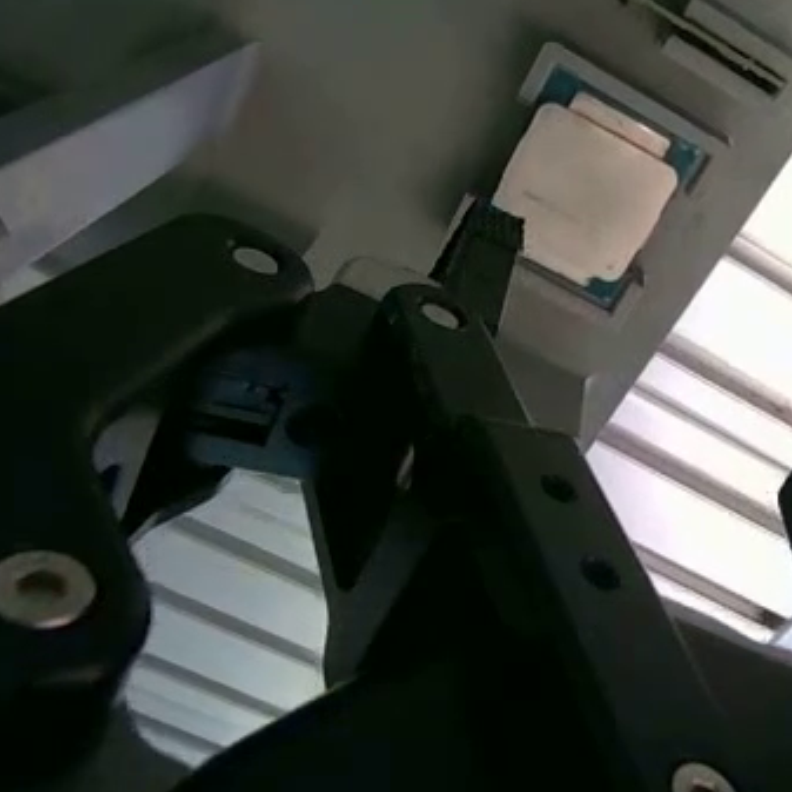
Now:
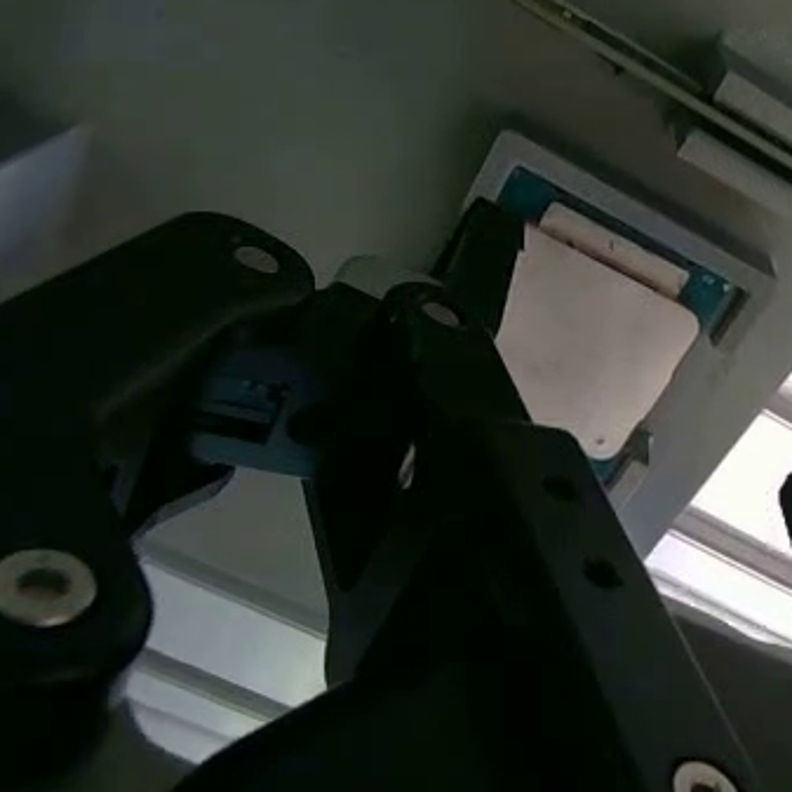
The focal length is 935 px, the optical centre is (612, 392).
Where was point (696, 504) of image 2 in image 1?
[679, 331]
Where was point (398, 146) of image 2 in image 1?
[473, 55]
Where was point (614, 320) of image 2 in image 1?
[620, 174]
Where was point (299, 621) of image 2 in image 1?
hidden
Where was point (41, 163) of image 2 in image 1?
[235, 62]
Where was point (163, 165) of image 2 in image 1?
[311, 68]
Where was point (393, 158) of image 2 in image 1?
[470, 64]
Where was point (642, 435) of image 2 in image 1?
[639, 268]
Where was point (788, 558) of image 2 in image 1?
[747, 377]
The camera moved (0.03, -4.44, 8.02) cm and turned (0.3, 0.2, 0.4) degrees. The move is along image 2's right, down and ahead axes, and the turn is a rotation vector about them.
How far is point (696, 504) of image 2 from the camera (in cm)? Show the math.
Match in image 1: (679, 331)
Lens distortion: small
Corrected for the turn = (679, 331) rotated by (-0.3, -0.2, -0.4) degrees = (675, 335)
Shift in y = 335 - 504 = -169 px
Pixels from centre = 335 - 392 = -57 px
Depth = (focal length * move down - pixels from centre * move ahead) / shift = (935 * (-4.44) - (-57) * 8.02) / (-169) = (-4151.4 - (-457.14)) / (-169) = -3694.26 / (-169) = 21.9 cm
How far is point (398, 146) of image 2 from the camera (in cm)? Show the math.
Match in image 1: (473, 55)
Lens distortion: small
Corrected for the turn = (473, 55) rotated by (-0.3, -0.2, -0.4) degrees = (468, 61)
Shift in y = 61 - 146 = -85 px
Pixels from centre = 61 - 392 = -331 px
Depth = (focal length * move down - pixels from centre * move ahead) / shift = (935 * (-4.44) - (-331) * 8.02) / (-85) = (-4151.4 - (-2654.62)) / (-85) = -1496.78 / (-85) = 17.6 cm
